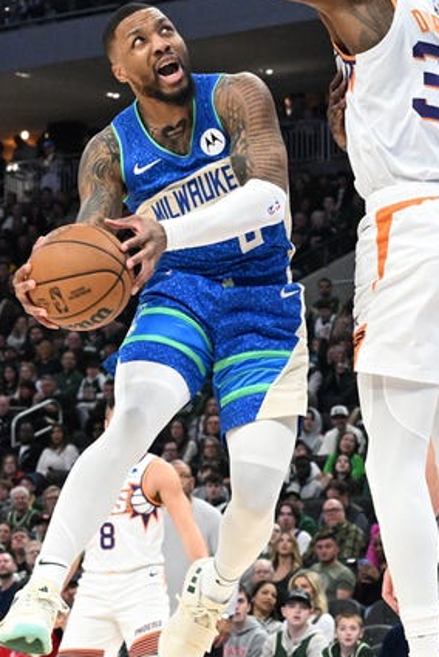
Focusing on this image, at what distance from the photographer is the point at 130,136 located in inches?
256

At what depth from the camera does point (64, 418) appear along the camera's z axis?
20190 mm

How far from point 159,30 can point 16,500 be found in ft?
35.4

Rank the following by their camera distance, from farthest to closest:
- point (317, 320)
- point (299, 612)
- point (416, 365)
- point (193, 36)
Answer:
point (193, 36), point (317, 320), point (299, 612), point (416, 365)

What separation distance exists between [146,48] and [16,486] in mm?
12493

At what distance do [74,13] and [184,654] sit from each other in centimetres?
2385

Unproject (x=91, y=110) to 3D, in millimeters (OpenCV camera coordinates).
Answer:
(-2544, -4350, 32866)

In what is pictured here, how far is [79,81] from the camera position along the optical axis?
100 ft

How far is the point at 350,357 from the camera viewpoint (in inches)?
734

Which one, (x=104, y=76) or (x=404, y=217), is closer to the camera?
(x=404, y=217)

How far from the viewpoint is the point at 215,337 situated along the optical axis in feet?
20.8

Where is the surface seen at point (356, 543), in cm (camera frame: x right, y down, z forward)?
(113, 178, 1360)

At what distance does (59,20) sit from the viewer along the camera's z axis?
2910 centimetres

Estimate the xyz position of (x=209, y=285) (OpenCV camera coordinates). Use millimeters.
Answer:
(-39, -167, 6346)

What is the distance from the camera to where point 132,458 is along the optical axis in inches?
226

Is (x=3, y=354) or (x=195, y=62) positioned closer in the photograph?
(x=3, y=354)

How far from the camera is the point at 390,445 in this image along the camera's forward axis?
16.6ft

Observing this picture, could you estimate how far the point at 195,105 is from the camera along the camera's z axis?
6496 millimetres

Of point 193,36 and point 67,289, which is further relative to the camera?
point 193,36

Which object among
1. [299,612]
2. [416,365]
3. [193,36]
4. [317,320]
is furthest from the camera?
[193,36]

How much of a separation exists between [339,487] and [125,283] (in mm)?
9282

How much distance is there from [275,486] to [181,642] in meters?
0.69

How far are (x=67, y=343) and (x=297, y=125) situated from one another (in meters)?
7.65
